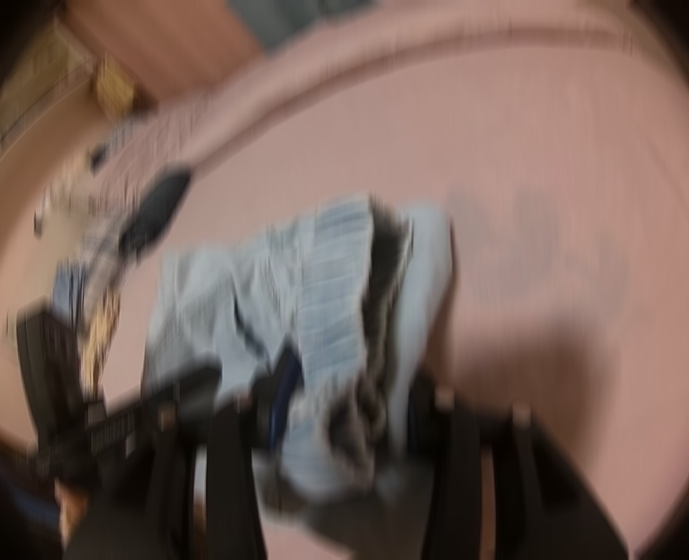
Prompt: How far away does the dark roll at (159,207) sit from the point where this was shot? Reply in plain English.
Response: About 493 mm from the camera.

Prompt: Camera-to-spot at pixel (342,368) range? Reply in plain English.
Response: Depth: 82 mm.

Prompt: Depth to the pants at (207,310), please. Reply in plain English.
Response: Roughly 156 mm from the viewpoint.

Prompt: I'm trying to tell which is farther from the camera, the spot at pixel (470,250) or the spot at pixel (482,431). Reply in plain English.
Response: The spot at pixel (470,250) is further away.

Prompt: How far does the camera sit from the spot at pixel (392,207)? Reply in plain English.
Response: Approximately 190 mm.

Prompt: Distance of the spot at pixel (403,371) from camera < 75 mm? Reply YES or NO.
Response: NO

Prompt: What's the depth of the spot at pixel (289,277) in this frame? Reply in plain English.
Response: Around 137 mm.

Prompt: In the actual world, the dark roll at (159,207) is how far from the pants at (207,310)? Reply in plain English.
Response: 523 mm

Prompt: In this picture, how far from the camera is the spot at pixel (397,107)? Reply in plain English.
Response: Estimated at 265 mm.

